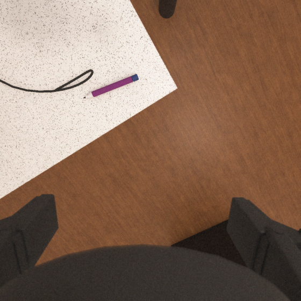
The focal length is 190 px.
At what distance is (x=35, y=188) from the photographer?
1.467 meters

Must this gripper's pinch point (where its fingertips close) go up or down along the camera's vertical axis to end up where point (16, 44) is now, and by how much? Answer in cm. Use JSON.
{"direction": "up", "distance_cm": 21.5}

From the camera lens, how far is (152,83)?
348mm

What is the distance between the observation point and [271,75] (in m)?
1.175

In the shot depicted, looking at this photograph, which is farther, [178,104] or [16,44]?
[178,104]

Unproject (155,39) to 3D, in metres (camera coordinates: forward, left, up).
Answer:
(1.131, -0.030, 0.645)

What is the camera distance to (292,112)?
1.239 m

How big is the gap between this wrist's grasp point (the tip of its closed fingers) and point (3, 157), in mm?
426

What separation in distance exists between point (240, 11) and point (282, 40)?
29.7 centimetres

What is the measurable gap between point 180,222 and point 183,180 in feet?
1.215

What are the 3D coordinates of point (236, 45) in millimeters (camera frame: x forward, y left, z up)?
(1129, -497, 610)

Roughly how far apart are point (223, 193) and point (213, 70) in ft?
2.815

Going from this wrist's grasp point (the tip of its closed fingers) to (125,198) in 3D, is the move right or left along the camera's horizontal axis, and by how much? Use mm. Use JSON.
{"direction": "left", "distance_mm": 182}

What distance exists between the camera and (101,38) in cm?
32.8

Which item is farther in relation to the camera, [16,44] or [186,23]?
[186,23]

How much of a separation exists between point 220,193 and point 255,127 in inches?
20.50

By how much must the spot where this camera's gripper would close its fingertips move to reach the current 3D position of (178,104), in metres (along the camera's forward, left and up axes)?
(1.141, -0.184, 0.327)

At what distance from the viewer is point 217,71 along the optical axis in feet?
3.855

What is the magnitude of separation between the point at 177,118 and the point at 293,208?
112.1 centimetres

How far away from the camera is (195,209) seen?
1.485 meters

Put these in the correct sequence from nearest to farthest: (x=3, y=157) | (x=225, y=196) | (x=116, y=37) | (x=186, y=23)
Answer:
(x=116, y=37)
(x=3, y=157)
(x=186, y=23)
(x=225, y=196)

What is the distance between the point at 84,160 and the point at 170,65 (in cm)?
86.0

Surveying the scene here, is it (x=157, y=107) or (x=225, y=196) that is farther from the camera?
(x=225, y=196)

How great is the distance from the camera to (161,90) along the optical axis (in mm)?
351

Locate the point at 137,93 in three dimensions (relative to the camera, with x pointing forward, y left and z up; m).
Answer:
(0.354, 0.024, 0.104)

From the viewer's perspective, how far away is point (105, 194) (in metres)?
1.466

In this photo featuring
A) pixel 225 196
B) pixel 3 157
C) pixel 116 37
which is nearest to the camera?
pixel 116 37
